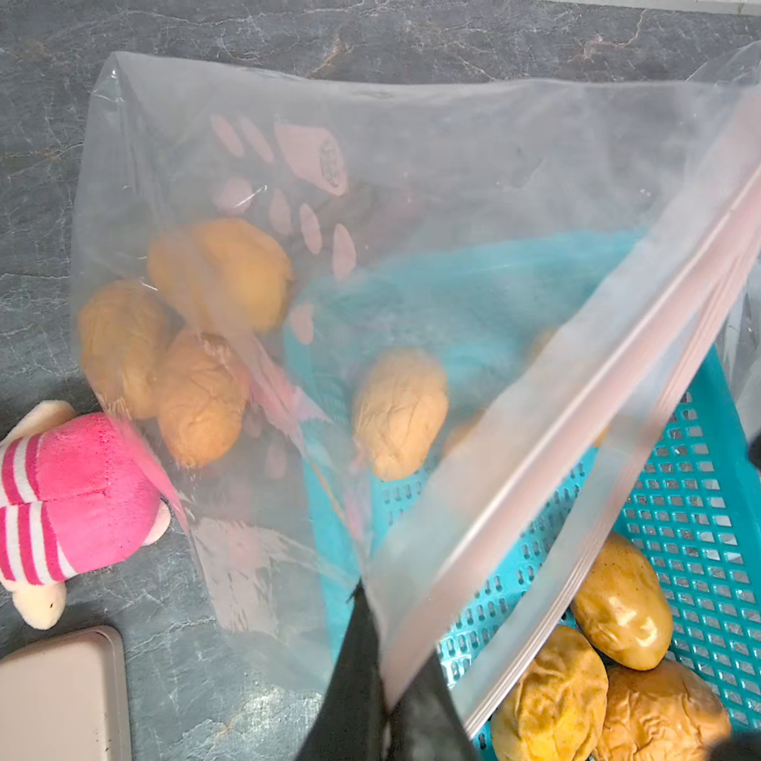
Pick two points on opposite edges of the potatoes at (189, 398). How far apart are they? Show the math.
Real size ≈ 5.1 cm
Opposite edges: (157, 391), (243, 410)
Size in the image = √((243 − 157)² + (410 − 391)²) = 88 px
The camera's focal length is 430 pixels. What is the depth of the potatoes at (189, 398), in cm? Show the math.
Distance = focal length × real size ÷ size in the image = 430 × 5.1 ÷ 88 = 24.9 cm
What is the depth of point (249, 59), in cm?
38.7
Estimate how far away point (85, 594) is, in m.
0.290
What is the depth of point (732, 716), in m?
0.275
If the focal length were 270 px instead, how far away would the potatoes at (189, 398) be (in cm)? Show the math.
Distance = focal length × real size ÷ size in the image = 270 × 5.1 ÷ 88 = 15.6 cm
